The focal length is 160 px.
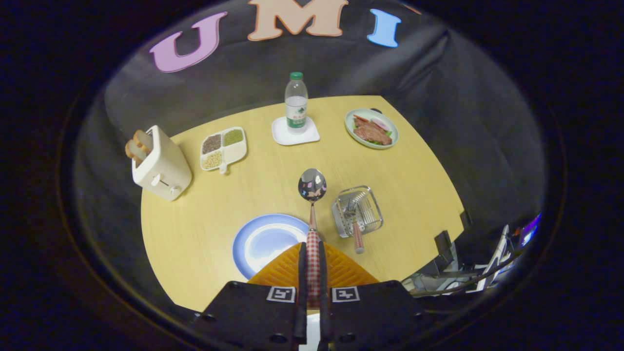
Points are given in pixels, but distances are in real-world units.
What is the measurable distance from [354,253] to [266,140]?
43.7 centimetres

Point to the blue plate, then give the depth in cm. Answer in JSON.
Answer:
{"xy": [258, 241], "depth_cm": 31.9}

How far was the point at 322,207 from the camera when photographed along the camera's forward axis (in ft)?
1.261

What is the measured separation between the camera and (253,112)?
1.727 ft

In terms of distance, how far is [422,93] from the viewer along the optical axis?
651 millimetres

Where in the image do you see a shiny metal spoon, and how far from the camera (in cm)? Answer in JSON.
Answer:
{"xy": [312, 190], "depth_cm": 18.9}

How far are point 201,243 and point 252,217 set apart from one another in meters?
0.172

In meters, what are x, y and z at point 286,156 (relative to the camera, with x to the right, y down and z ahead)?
(-0.081, -0.085, 0.446)

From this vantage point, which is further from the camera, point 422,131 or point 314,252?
point 422,131

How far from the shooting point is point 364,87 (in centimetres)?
63.0

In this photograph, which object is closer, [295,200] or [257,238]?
[257,238]

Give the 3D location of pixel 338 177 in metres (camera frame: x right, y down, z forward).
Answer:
(0.061, -0.014, 0.429)

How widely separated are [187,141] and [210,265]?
0.494 m

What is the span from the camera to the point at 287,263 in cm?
10.1

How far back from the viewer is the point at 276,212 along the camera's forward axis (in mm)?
366

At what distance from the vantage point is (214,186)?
14.80 inches

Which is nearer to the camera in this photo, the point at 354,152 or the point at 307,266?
the point at 307,266

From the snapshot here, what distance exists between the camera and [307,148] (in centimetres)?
46.7

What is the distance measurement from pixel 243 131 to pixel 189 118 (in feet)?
1.144
